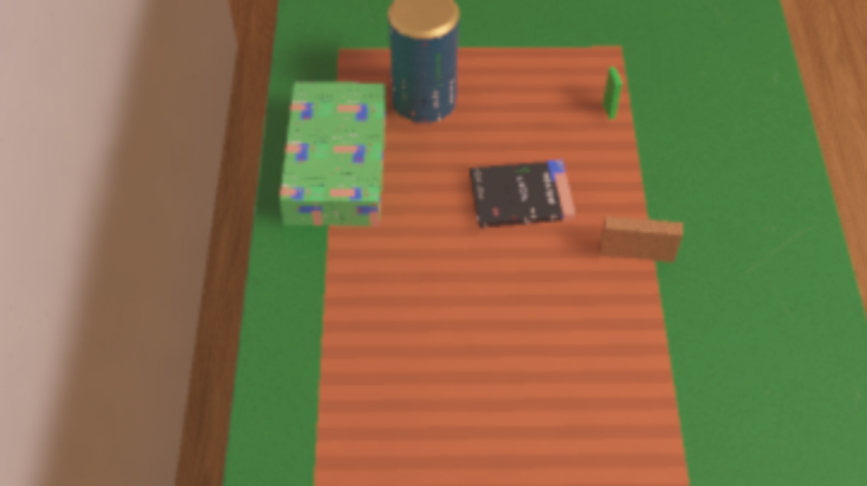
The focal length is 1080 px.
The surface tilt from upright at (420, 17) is 89 deg.
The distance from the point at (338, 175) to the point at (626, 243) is 10.7in.
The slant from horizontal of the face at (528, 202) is 0 deg.
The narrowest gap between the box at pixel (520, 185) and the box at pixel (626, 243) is 1.4in.
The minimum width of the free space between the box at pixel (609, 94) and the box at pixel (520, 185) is 3.2in.
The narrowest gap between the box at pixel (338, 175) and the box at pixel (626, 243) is 8.1in.
